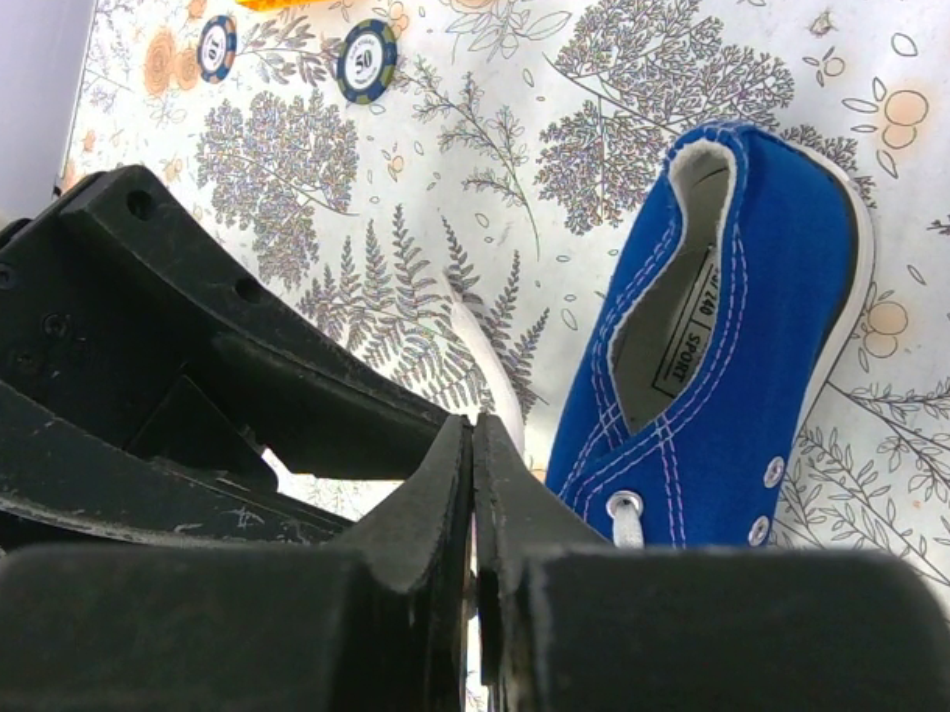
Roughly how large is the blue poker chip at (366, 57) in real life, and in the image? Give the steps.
Real span ~ 4.0 cm
Edge pixels: (366, 21), (366, 103)
Span in pixels = 103 - 21 = 82 px
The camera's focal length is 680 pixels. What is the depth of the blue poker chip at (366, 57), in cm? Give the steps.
Distance = focal length * real span / span in pixels = 680 * 4.0 / 82 = 33.2 cm
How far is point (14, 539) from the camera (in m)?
0.135
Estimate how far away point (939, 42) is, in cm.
18.5
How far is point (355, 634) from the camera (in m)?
0.034
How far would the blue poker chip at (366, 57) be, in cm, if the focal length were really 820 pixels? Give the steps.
Distance = focal length * real span / span in pixels = 820 * 4.0 / 82 = 40.0 cm
